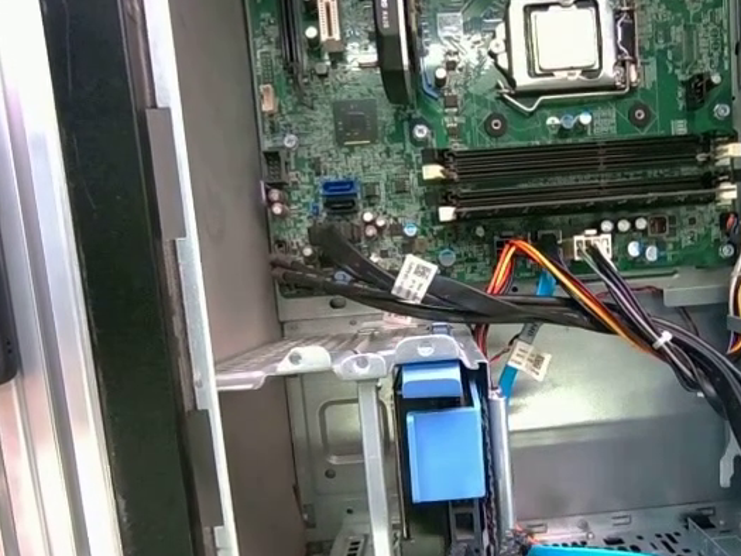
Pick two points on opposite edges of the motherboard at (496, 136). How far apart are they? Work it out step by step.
Physical span ≈ 24.0 cm
Endpoints: (260, 136), (733, 136)
Apparent span = 733 − 260 = 473 px
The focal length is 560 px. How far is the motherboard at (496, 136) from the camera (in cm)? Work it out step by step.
Depth = focal length × physical span / apparent span = 560 × 24.0 / 473 = 28.4 cm
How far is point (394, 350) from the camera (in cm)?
15.6
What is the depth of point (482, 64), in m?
0.282
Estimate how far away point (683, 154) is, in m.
0.284
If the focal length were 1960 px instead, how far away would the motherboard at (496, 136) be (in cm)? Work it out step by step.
Depth = focal length × physical span / apparent span = 1960 × 24.0 / 473 = 99.5 cm
